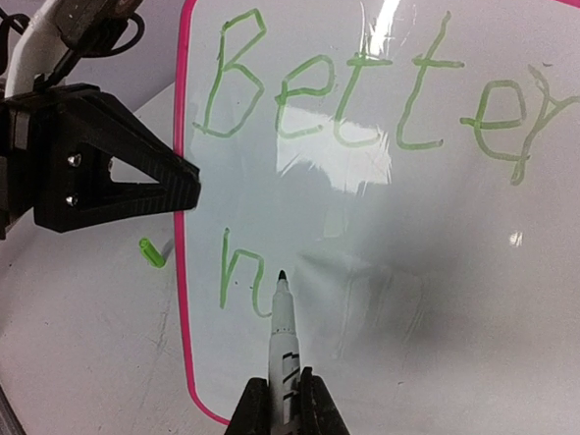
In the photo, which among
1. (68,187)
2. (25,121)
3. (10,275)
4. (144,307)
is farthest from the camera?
(10,275)

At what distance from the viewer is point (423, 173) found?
0.415ft

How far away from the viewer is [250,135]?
14.6 centimetres

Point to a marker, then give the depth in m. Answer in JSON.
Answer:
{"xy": [283, 329], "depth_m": 0.109}

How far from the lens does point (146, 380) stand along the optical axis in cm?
26.3

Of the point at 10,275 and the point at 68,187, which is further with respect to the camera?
the point at 10,275

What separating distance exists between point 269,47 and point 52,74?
112 millimetres

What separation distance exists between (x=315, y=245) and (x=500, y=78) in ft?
0.350

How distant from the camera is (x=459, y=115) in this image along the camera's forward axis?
0.379 ft

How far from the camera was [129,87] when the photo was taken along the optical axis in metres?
0.553

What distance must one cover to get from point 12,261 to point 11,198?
39.4cm

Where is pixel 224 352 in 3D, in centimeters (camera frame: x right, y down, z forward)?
(-3.9, 8.0, 18.8)

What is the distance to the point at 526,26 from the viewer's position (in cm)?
9.6

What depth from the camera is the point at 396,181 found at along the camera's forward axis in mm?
131

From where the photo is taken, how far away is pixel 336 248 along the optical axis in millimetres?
147

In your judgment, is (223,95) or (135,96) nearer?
(223,95)

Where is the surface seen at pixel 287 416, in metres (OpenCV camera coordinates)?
(-0.001, 0.052, 0.078)

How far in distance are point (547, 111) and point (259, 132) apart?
0.401 feet
